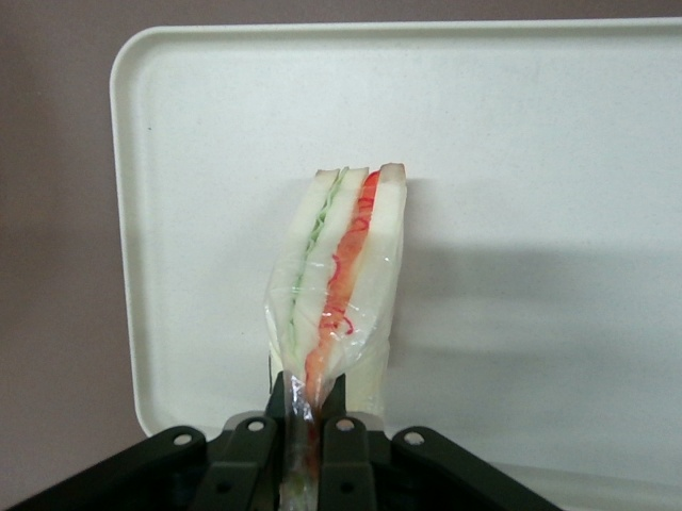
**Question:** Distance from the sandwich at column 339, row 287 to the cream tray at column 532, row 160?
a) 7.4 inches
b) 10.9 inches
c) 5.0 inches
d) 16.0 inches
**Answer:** c) 5.0 inches

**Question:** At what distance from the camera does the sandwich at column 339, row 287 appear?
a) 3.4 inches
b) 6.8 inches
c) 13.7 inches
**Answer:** b) 6.8 inches

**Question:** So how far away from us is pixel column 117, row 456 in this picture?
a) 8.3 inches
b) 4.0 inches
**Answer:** b) 4.0 inches

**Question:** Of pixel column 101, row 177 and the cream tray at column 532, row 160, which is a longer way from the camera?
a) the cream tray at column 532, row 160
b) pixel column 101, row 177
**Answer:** b) pixel column 101, row 177

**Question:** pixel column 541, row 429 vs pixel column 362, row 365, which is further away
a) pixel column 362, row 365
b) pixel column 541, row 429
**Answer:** b) pixel column 541, row 429

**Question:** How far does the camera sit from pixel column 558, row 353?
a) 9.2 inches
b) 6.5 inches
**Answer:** a) 9.2 inches

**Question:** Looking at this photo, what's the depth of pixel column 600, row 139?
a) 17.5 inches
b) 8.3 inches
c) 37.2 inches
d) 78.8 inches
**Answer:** b) 8.3 inches

